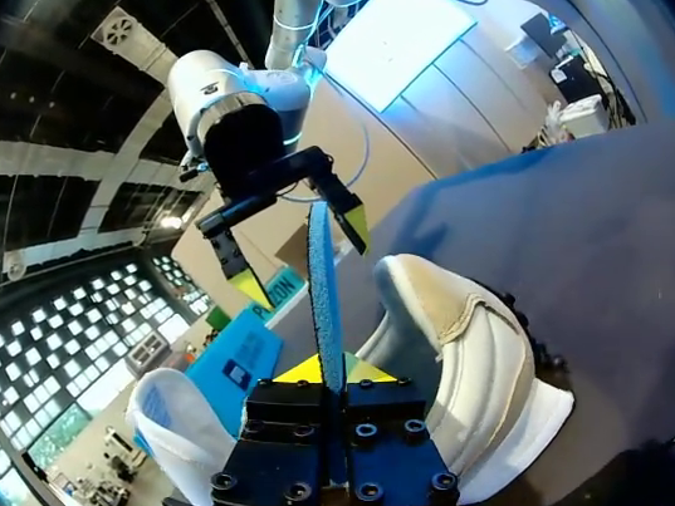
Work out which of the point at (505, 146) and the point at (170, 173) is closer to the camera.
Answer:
The point at (505, 146).
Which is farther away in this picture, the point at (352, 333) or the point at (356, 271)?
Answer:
The point at (356, 271).
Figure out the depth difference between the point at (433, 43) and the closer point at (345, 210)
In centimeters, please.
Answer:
105.9 cm.
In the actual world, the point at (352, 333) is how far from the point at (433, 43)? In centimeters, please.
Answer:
186.4 cm.
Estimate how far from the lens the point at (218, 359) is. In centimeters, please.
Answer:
41.9 cm.
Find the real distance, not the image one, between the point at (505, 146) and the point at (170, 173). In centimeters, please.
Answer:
810.4 cm.
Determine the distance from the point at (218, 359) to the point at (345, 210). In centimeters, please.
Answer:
37.6 cm.
